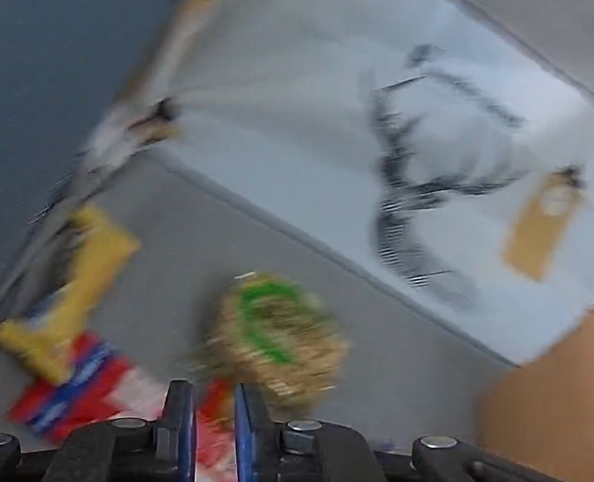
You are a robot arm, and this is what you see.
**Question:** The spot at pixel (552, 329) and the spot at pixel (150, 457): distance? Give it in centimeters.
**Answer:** around 58.0 centimeters

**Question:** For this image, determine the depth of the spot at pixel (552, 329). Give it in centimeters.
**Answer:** around 59.7 centimeters

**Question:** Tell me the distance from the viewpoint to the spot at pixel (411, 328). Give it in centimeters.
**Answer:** around 46.5 centimeters

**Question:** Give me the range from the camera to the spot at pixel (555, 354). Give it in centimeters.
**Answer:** around 40.5 centimeters

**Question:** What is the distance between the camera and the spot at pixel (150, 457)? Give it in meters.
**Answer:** around 0.098 meters

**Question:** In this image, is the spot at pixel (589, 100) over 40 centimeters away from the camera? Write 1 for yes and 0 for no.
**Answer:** 1

